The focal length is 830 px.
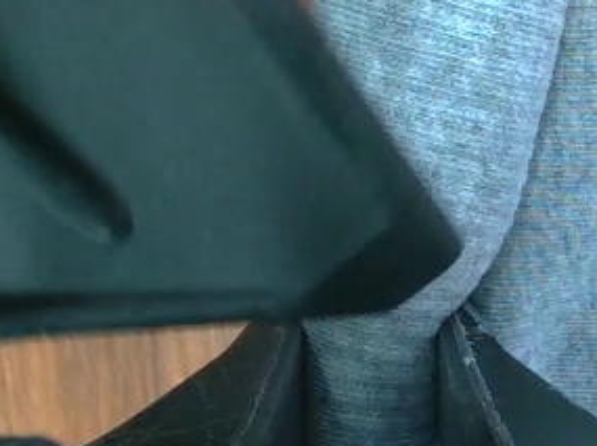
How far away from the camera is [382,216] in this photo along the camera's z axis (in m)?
0.079

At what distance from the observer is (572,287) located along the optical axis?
0.132m

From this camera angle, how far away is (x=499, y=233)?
0.117m

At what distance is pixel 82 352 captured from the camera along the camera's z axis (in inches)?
8.15

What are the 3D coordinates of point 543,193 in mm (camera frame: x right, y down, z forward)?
(39, -5, 129)

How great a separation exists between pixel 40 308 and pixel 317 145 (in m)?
0.027

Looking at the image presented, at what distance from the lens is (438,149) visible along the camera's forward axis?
0.361 ft

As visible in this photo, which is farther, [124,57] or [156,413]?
[156,413]

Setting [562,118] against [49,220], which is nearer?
[49,220]

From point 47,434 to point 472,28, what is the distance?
166mm

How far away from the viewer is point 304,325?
0.407ft

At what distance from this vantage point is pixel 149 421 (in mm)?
89

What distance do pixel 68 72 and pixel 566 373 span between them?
10.4cm

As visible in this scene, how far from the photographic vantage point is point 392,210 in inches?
3.11

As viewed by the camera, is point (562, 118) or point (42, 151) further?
point (562, 118)

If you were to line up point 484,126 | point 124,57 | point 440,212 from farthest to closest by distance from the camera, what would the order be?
point 484,126
point 440,212
point 124,57

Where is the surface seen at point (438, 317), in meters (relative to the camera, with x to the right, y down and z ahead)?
(0.020, 0.014, 0.118)

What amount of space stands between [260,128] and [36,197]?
0.061 feet

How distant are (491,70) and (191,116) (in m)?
0.053

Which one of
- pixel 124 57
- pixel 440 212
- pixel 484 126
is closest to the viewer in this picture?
pixel 124 57

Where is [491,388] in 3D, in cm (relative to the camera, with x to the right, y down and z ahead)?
(2.3, 1.9, 9.5)

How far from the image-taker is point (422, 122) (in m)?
0.110
